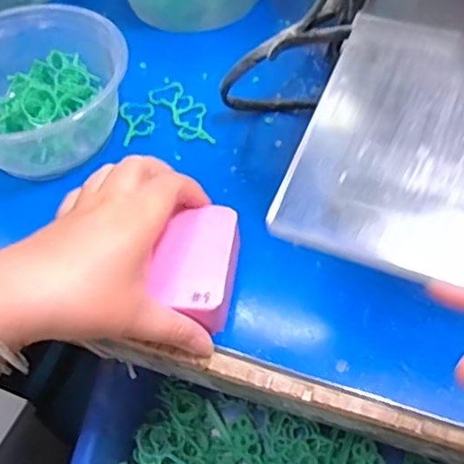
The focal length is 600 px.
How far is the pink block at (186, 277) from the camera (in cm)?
35.0
